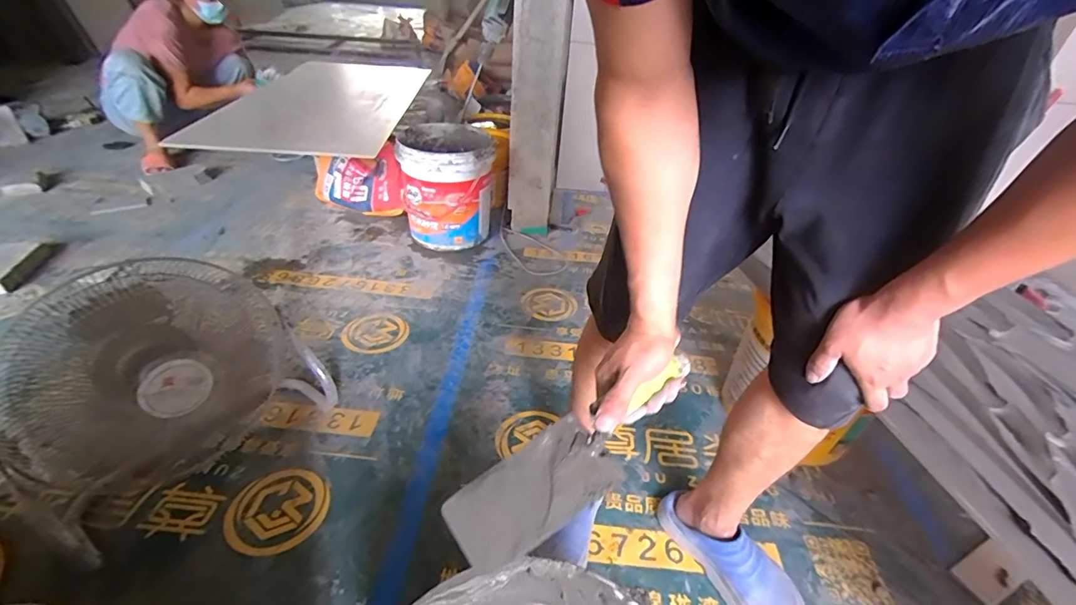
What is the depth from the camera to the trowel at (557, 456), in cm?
48.7
